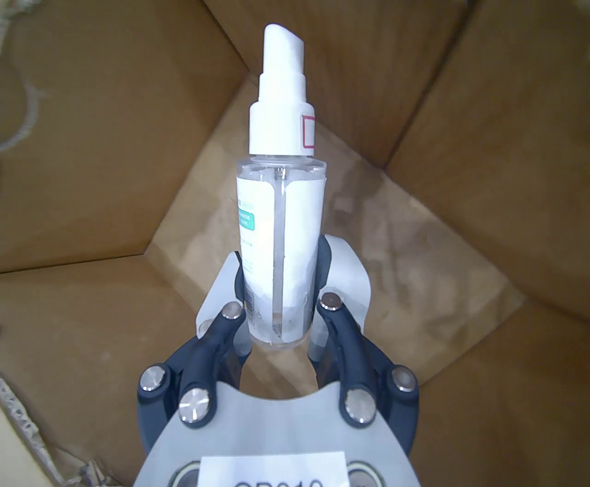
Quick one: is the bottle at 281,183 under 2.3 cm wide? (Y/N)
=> N.
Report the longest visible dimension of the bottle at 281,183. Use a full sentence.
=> Measured end to end, the bottle at 281,183 is approximately 13.5 cm.
